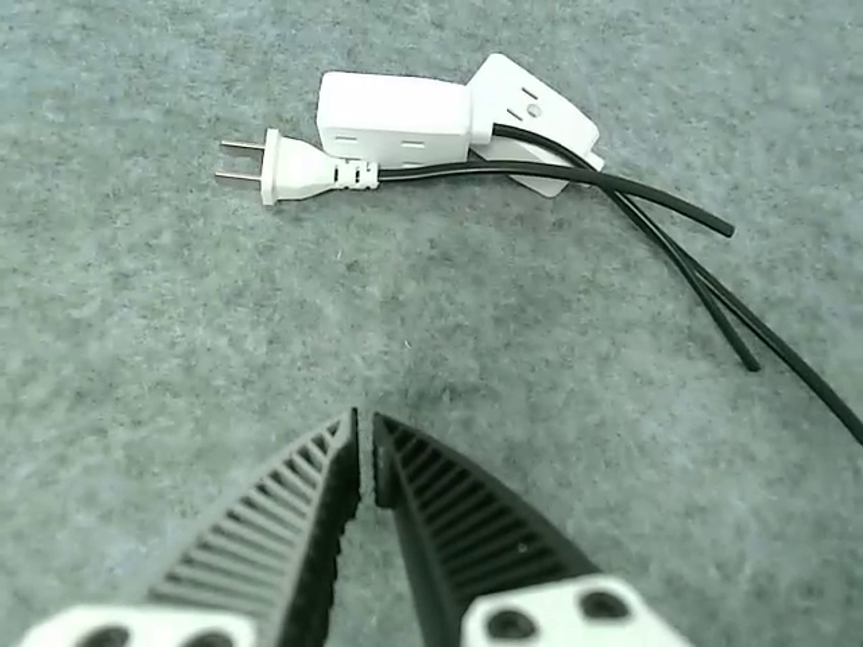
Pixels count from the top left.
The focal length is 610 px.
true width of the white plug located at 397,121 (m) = 0.023
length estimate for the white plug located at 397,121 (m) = 0.049
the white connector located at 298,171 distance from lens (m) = 0.164
